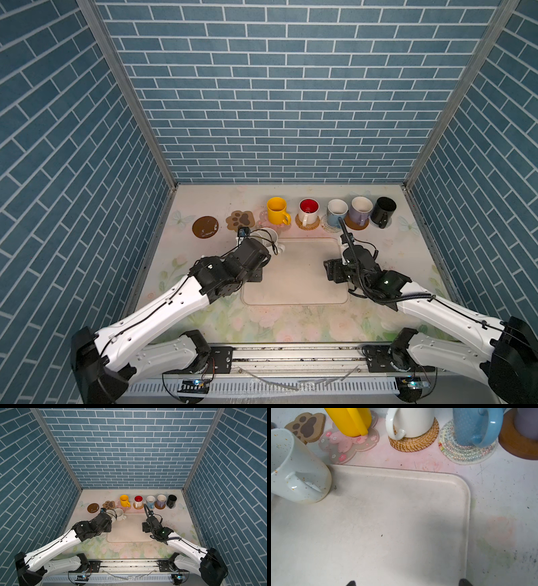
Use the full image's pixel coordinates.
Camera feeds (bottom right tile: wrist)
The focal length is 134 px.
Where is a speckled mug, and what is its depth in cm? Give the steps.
Pixel: (284, 468)
Endpoints: (272, 493), (296, 437)
Apparent size = sqrt((296 - 272)**2 + (493 - 437)**2) = 61 px
True size ~ 8.5 cm
Depth = focal length * true size / apparent size = 134 * 8.5 / 61 = 18.7 cm
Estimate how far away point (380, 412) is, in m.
0.33
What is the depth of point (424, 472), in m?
0.24
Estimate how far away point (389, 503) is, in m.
0.24
